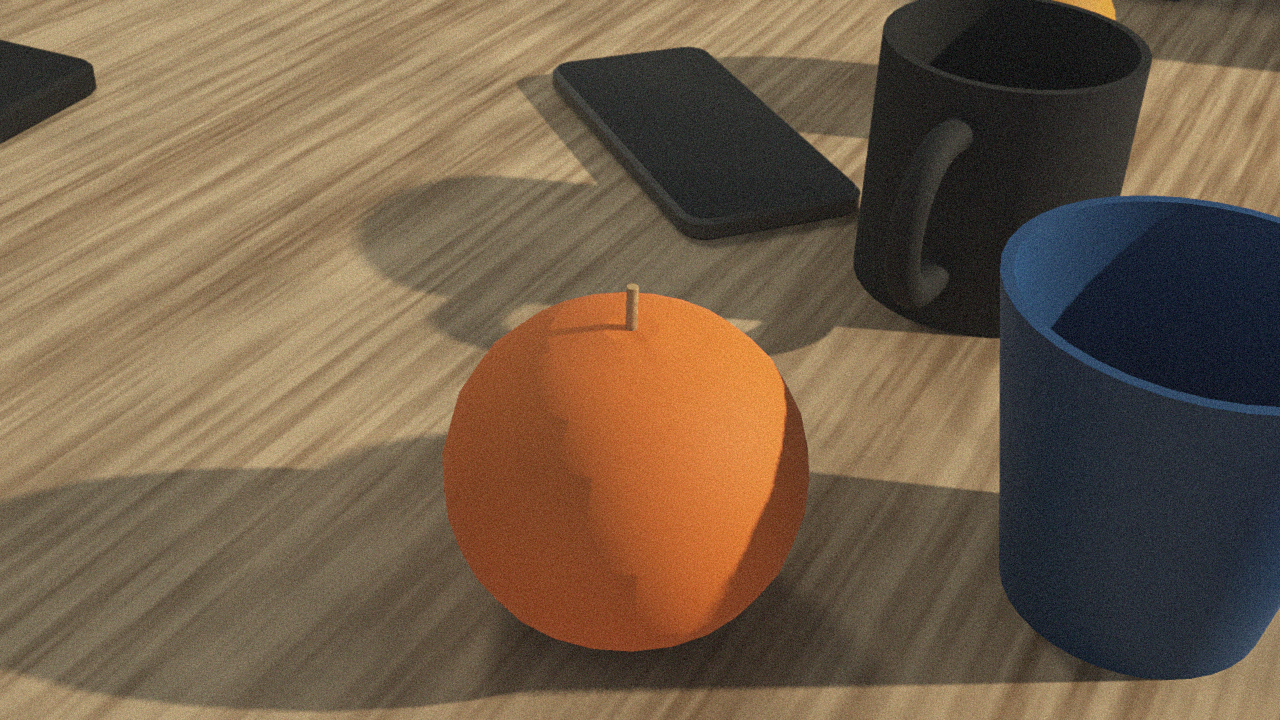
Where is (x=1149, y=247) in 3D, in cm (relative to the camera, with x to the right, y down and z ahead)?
(12.2, -2.7, 36.4)

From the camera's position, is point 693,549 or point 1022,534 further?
point 1022,534

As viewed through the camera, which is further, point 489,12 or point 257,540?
point 489,12

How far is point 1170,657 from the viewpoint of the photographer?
0.340 meters

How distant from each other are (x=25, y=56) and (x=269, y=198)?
140mm

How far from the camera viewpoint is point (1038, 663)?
0.349m

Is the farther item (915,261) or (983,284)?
(983,284)

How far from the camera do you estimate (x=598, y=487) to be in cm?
30.2

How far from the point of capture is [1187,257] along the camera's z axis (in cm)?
36.4

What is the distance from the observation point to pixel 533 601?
0.317 metres

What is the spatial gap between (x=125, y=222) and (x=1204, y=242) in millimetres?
337

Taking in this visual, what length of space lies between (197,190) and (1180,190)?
349mm

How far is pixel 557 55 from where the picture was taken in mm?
634

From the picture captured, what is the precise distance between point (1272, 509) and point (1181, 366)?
7.4cm

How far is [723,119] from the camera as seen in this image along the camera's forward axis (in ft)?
1.863

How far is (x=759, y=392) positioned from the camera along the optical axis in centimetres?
32.0

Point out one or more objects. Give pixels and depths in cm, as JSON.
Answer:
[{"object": "mug", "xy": [986, 144], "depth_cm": 42.9}]

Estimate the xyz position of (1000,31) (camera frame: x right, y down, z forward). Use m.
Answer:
(0.115, -0.105, 0.487)
